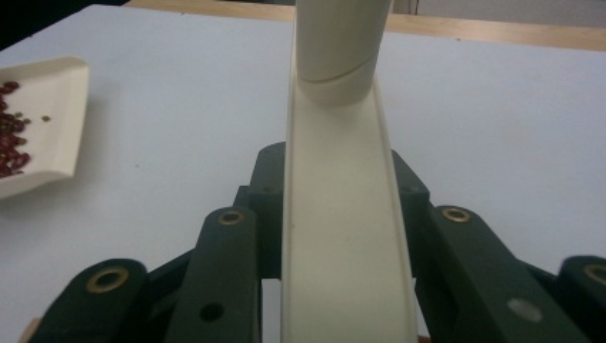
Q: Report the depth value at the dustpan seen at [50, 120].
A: About 307 mm
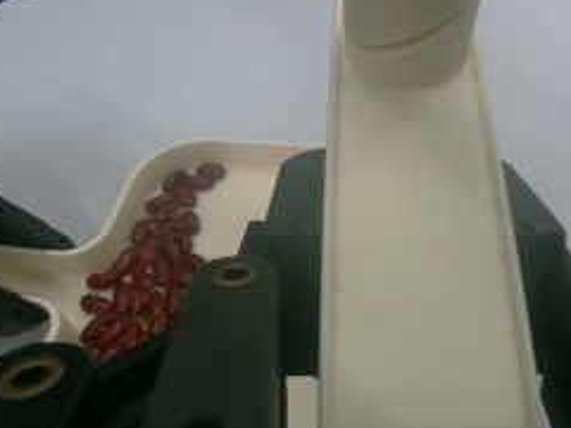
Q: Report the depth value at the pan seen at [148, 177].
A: About 264 mm
